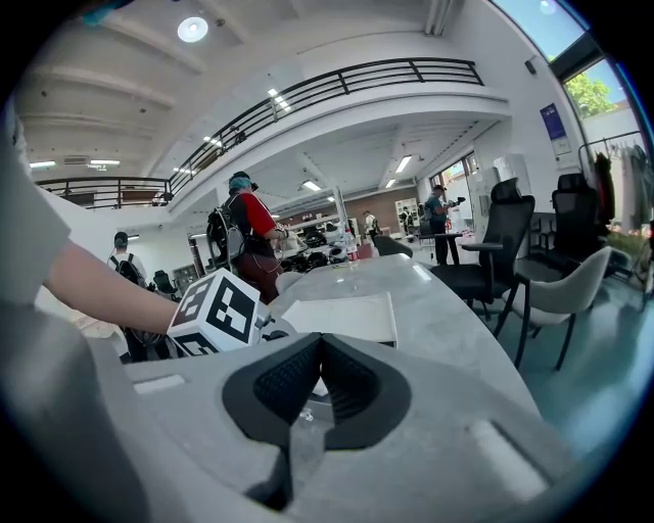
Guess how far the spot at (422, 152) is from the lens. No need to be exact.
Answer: approx. 3.3 meters
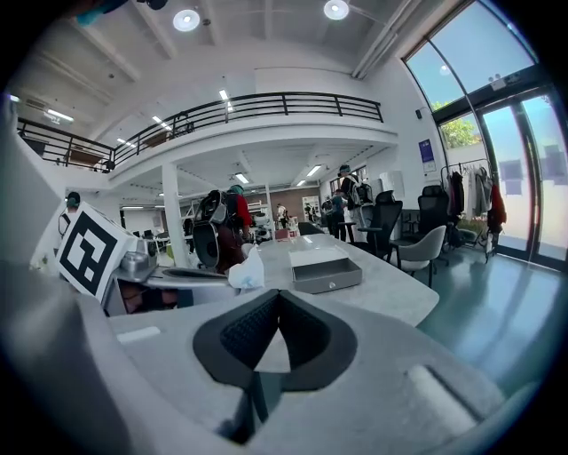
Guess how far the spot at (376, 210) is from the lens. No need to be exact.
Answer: approx. 1.5 meters
